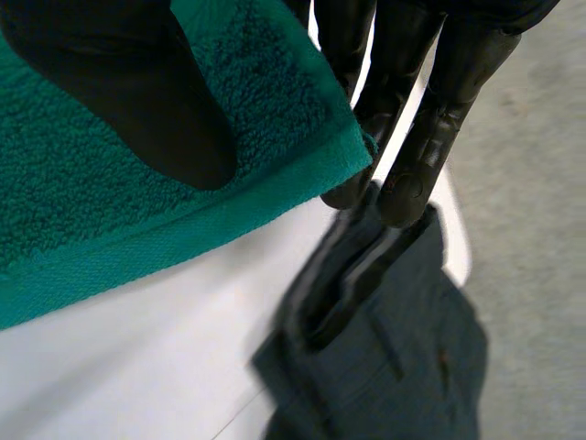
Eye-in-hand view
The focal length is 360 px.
<question>What's the camera's distance to the spot at [60, 362] in millimeters? Use a full sentence.</question>
<answer>From the viewpoint of this photo, the spot at [60, 362] is 148 mm away.</answer>
<question>What's the camera's distance to the spot at [131, 327] in millimeters? Use a full sentence.</question>
<answer>The distance between the lens and the spot at [131, 327] is 172 mm.</answer>
<question>what is distance of the spot at [356, 258] to the camera
[millimeters] Use a full sentence.</question>
<answer>The spot at [356, 258] lies at roughly 268 mm from the camera.</answer>
<question>What is the direct line distance between the spot at [356, 258] and the spot at [60, 362] in millimeters? Use a full sentence.</question>
<answer>The segment joining the spot at [356, 258] and the spot at [60, 362] has a length of 190 mm.</answer>
